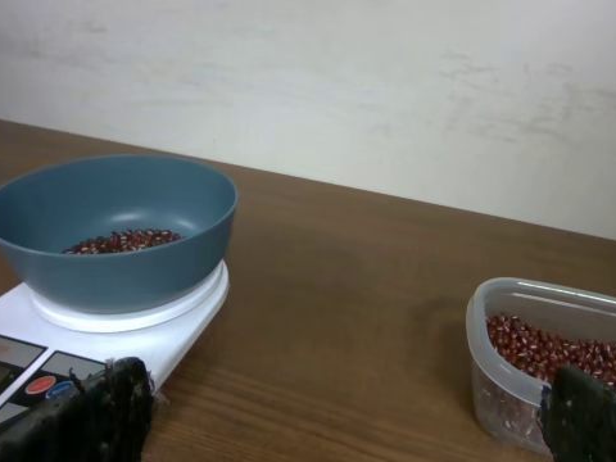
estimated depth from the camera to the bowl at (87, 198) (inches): 14.4
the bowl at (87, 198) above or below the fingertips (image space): above
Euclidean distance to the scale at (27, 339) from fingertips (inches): 11.8
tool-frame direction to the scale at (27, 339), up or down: down
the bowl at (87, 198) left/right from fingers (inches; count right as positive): -9.3
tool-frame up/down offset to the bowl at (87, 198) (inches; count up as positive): -2.1
